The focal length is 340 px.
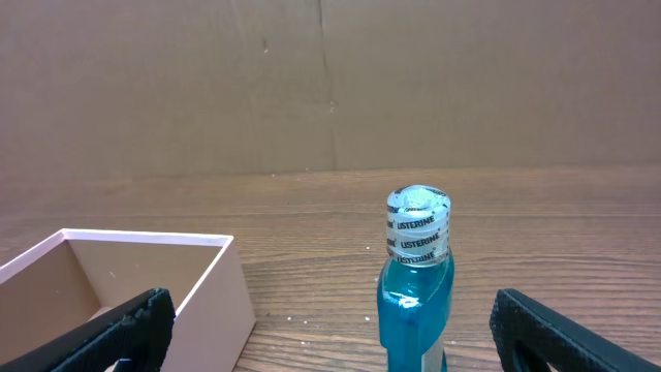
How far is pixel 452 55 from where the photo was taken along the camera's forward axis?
517 mm

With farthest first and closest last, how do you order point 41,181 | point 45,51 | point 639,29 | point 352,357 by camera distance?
point 41,181 > point 45,51 > point 639,29 > point 352,357

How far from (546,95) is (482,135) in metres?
0.11

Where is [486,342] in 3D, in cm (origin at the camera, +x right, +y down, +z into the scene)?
(13.6, 13.4, 28.3)

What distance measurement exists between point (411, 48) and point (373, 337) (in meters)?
0.42

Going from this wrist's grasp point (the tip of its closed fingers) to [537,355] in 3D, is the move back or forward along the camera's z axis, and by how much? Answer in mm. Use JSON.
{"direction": "back", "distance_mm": 20}

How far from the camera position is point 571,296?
12.47 inches

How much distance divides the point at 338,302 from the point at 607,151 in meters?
0.52

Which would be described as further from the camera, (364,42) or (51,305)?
(364,42)

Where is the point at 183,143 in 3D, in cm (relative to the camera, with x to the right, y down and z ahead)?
(-28.7, -8.3, 66.5)

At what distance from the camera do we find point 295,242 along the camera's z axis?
1.460ft

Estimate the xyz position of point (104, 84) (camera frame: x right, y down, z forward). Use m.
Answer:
(-0.424, -0.191, 0.632)

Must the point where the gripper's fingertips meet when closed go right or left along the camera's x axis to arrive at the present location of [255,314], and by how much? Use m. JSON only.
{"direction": "left", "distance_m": 0.072}

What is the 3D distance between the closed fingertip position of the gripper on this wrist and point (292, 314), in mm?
259

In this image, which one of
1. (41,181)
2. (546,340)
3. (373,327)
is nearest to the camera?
(546,340)

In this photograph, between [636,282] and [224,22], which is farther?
[224,22]

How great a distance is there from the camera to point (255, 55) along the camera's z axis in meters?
0.56

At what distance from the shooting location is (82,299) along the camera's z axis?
0.34 m

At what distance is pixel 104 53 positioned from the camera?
60.4 centimetres

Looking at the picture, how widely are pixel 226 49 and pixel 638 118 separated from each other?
2.188 feet

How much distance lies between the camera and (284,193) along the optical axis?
1.886 ft

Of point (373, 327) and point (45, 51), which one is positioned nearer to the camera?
point (373, 327)

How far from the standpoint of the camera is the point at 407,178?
0.58 metres

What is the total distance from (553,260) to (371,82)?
36.3 centimetres

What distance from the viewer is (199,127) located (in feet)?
2.11

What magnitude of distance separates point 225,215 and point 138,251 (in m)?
0.22

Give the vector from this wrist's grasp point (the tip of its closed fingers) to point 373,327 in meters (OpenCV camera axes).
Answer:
(0.043, 0.097, 0.214)
